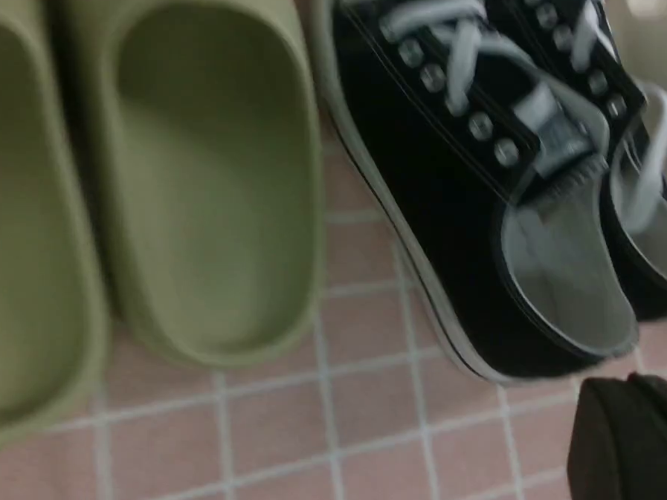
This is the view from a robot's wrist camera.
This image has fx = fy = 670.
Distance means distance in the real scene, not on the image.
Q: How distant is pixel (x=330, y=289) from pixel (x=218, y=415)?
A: It's about 8.2 centimetres.
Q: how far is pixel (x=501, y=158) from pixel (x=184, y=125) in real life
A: I get 15.1 centimetres.
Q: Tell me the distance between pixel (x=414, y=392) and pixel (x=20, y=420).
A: It's about 17.7 centimetres.
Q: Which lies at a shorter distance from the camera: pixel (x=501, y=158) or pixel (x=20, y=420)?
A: Should be pixel (x=20, y=420).
